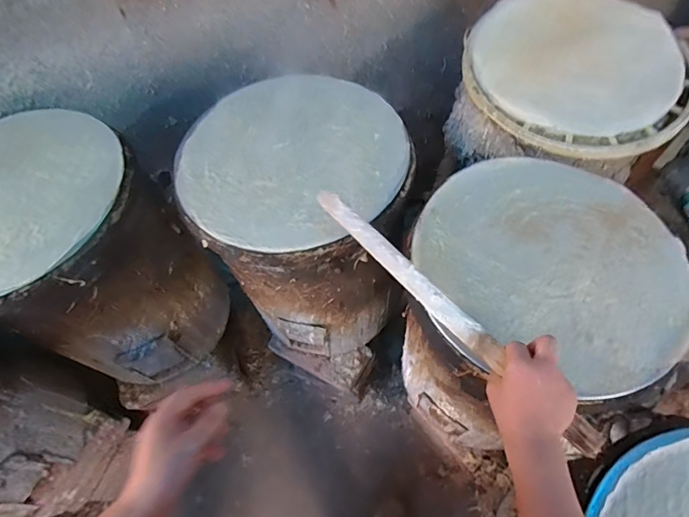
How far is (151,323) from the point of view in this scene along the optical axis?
855 mm

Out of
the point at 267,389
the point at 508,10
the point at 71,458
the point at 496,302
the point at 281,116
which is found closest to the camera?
the point at 496,302

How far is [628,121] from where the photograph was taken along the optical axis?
72.1 cm

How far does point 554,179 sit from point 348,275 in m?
0.35

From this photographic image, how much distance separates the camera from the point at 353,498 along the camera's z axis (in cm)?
123.5

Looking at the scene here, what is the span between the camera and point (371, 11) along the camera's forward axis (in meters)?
1.02

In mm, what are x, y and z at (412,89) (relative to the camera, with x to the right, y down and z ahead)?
(186, -454, 1172)

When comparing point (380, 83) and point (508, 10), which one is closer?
point (508, 10)

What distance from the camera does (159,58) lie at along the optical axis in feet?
3.15

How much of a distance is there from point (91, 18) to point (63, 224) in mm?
444

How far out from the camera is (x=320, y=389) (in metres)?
1.34

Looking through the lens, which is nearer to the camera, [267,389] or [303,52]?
[303,52]

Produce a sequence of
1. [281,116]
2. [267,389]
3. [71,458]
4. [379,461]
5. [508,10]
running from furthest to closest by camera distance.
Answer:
[267,389] → [379,461] → [71,458] → [508,10] → [281,116]

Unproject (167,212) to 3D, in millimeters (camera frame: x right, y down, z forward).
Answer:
(-338, -86, 832)

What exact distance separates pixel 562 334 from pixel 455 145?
44.0 centimetres

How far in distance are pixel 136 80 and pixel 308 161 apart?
1.785ft

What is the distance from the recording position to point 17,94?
0.87 metres

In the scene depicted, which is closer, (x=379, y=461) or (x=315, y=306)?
(x=315, y=306)

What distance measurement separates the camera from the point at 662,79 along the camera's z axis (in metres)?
0.74

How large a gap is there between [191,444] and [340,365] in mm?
661

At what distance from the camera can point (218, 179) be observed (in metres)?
0.68

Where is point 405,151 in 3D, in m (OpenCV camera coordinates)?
(0.099, -0.169, 0.688)

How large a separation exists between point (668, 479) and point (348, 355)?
2.225ft
